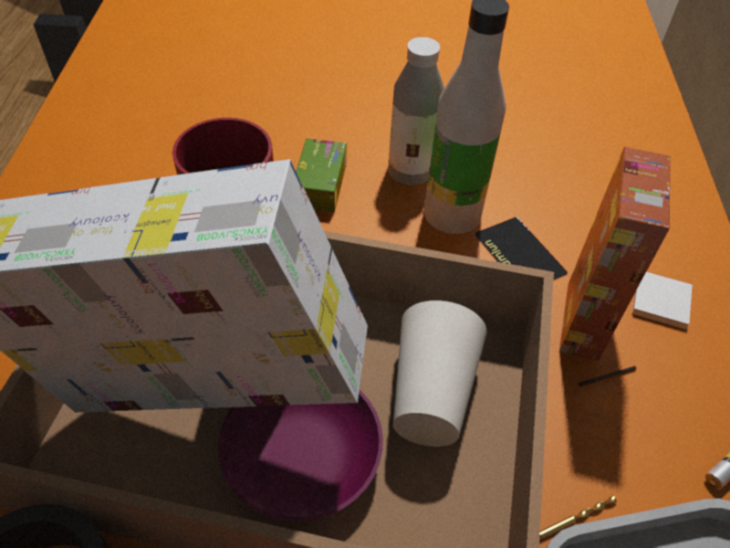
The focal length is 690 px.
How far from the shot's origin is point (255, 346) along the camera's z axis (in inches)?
16.11

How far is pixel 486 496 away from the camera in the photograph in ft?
1.722

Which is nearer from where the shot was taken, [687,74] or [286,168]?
[286,168]

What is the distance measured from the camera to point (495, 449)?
549 mm

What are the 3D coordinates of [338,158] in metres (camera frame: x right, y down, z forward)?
(-0.027, -0.121, 0.724)

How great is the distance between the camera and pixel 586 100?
0.852m

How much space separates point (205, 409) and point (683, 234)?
0.504 meters

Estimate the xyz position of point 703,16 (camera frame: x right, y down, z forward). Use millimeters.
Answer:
(616, -468, 1261)

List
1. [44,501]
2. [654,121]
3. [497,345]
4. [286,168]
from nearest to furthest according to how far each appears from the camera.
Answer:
[286,168] < [44,501] < [497,345] < [654,121]

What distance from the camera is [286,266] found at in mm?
354

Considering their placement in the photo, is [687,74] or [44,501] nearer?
[44,501]

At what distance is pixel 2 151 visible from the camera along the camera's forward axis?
2123mm

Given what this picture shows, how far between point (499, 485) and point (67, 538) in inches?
12.43

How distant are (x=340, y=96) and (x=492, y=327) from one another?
0.371 metres

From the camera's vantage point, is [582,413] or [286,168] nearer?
[286,168]

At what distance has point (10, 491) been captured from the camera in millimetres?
475

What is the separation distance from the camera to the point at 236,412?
21.20 inches

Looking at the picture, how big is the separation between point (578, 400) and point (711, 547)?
0.142 meters

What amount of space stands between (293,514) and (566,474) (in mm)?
215

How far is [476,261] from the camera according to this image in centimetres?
57.9

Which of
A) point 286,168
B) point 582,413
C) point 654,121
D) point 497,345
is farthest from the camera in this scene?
point 654,121

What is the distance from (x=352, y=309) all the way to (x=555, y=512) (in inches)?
8.95

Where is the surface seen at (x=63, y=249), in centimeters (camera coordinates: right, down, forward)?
(-16.3, -1.3, 37.5)
